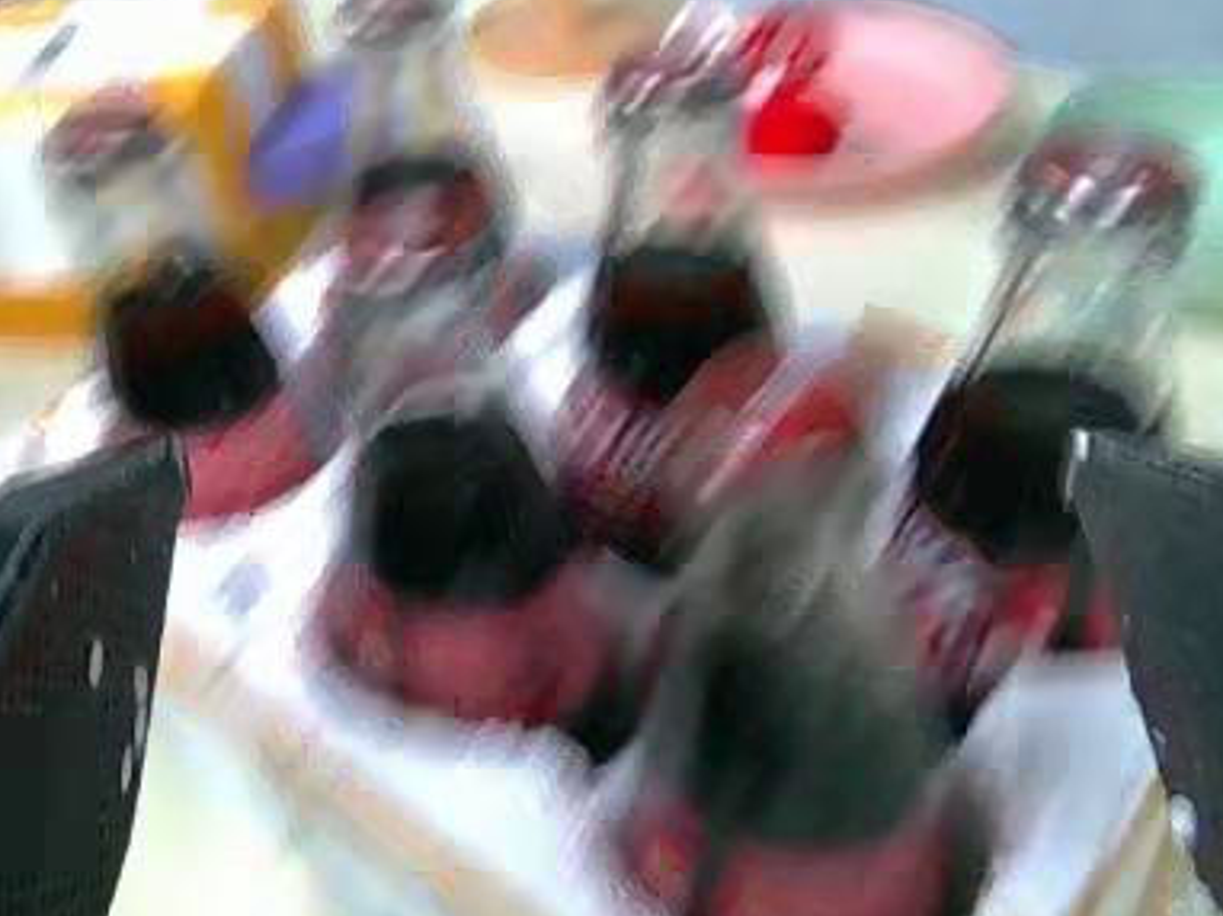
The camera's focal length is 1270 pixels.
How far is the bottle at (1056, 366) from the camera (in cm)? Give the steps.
True size ≈ 10.5 cm
Edges: (975, 708), (1113, 132)
Apparent size = √((1113 - 975)² + (708 - 132)²) = 592 px
Depth = focal length · true size / apparent size = 1270 · 10.5 / 592 = 22.5 cm
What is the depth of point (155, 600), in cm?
9.4
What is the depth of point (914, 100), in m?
0.616
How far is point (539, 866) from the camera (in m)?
0.215
